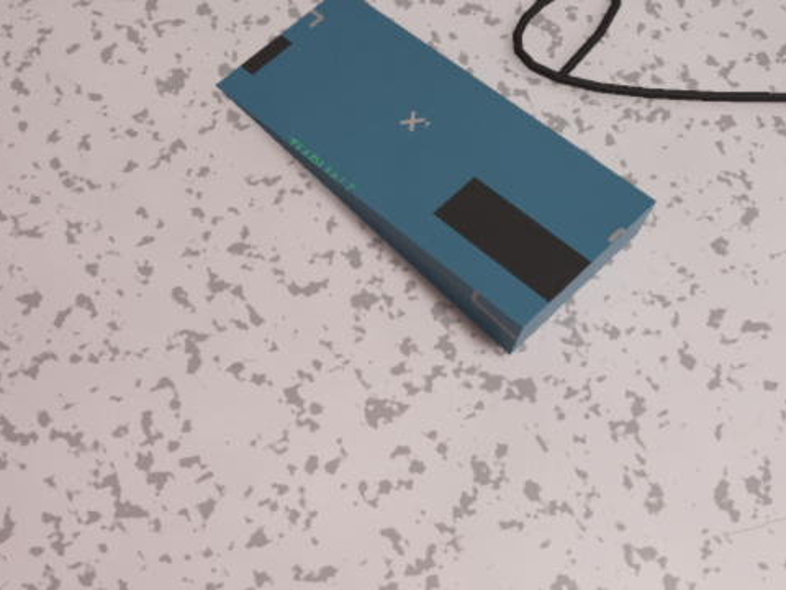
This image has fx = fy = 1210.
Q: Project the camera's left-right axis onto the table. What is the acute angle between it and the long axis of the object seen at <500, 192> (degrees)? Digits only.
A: 45
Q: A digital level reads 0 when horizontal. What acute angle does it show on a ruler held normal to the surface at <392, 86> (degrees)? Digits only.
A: 81
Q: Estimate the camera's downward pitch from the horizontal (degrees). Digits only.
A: 66
